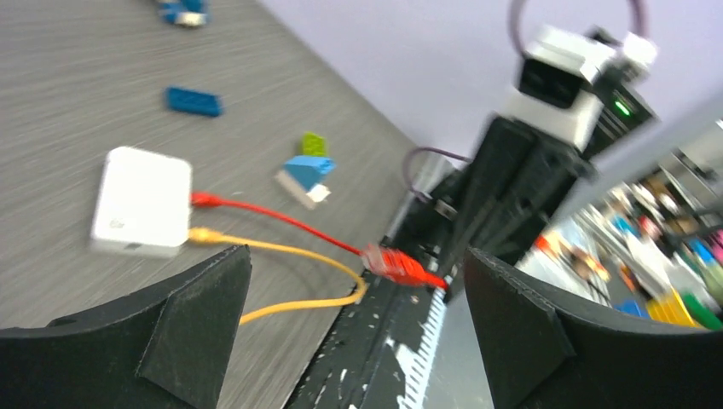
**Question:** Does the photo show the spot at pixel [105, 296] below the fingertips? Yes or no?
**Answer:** yes

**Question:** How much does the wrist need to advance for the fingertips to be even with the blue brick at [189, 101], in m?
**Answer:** 0.309

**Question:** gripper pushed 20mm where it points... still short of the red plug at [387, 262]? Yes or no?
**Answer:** no

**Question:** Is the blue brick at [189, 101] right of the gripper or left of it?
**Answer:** left

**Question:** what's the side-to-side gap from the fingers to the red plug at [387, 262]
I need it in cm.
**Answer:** right by 1.5

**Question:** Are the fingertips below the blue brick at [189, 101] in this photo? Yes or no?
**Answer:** yes

